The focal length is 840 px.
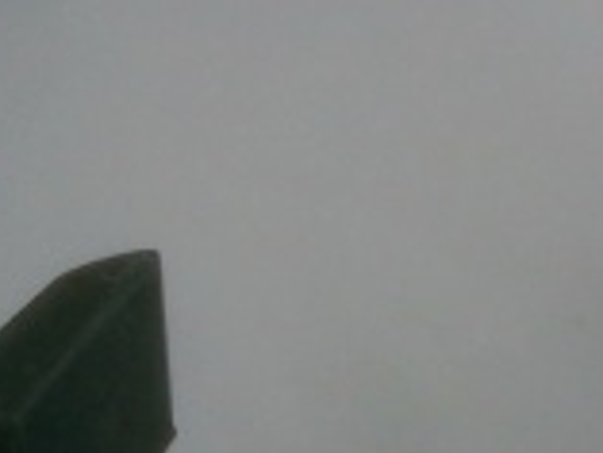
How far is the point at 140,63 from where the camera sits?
28.0 cm

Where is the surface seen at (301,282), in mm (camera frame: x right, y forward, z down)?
(1, 217, 14)

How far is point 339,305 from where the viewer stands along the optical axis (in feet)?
0.692

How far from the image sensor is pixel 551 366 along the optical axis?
0.194m

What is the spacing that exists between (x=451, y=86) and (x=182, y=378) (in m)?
0.127

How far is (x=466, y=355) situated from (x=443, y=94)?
0.096 m

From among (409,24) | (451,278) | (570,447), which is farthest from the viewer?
(409,24)

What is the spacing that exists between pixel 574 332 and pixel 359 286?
0.181 ft

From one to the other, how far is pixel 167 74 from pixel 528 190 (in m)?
0.121

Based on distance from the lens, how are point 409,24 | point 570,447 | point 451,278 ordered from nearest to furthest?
point 570,447 < point 451,278 < point 409,24

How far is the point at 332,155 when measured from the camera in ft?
0.807

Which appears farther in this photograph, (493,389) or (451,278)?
(451,278)

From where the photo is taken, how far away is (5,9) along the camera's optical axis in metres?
0.302

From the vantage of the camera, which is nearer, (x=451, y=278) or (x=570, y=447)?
(x=570, y=447)

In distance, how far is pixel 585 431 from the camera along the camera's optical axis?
182 mm

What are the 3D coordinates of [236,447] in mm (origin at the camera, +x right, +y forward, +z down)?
(-14, 188, 49)

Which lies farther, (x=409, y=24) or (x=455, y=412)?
(x=409, y=24)

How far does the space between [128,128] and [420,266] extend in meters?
0.101

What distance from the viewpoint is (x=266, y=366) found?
0.201 m

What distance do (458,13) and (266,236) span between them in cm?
11.7

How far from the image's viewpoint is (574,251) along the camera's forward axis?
0.216 meters

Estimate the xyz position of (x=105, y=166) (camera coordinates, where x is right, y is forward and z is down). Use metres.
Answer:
(-0.055, 0.249, -0.017)

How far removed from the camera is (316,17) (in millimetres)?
290
